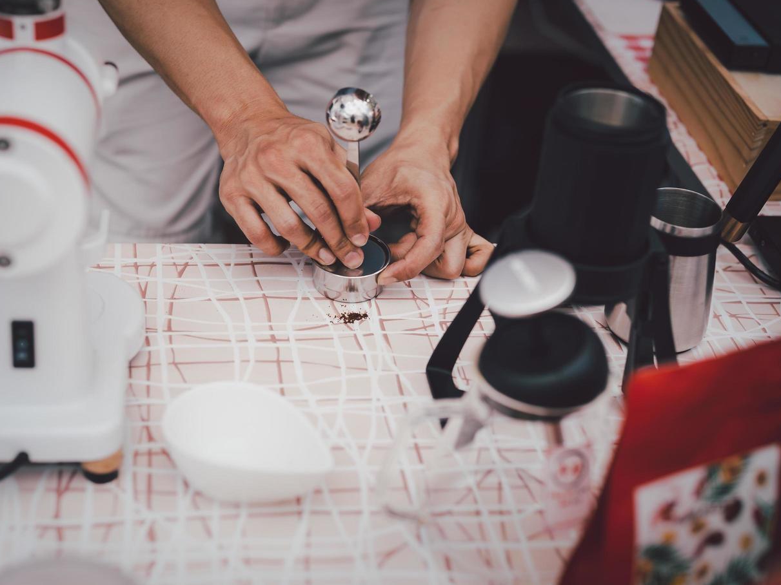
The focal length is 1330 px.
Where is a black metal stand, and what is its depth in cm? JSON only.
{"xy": [587, 292], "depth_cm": 84.3}
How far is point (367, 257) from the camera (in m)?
1.086
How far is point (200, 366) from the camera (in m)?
0.994
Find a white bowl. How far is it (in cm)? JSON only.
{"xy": [244, 444], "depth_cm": 89.8}
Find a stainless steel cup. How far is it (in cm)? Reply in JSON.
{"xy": [685, 264], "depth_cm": 98.5}
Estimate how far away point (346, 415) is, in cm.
96.2
